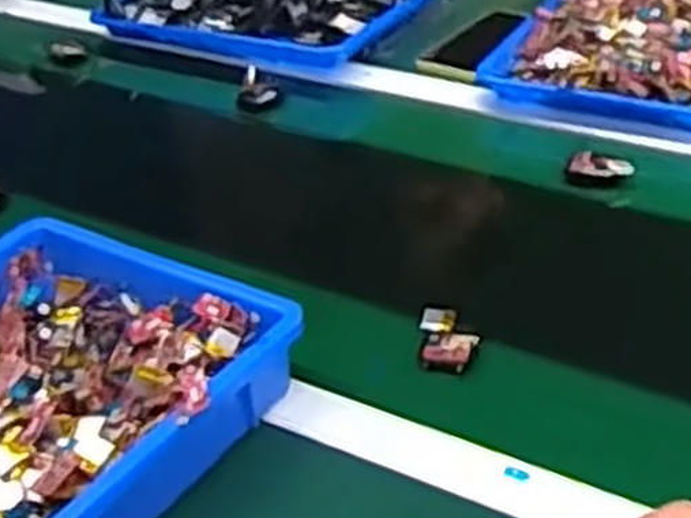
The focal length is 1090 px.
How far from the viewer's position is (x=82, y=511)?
0.55 metres

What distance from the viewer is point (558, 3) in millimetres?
1107

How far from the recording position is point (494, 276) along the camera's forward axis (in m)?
1.49

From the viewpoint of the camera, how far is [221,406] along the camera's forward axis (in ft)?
2.05

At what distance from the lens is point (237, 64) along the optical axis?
1.12 meters

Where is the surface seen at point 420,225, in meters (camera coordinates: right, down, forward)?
(0.109, -0.045, 1.561)

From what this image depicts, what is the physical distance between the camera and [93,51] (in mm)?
1169

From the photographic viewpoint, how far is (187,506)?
2.029ft

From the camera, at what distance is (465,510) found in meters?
0.60

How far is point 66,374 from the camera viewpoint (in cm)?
65.4
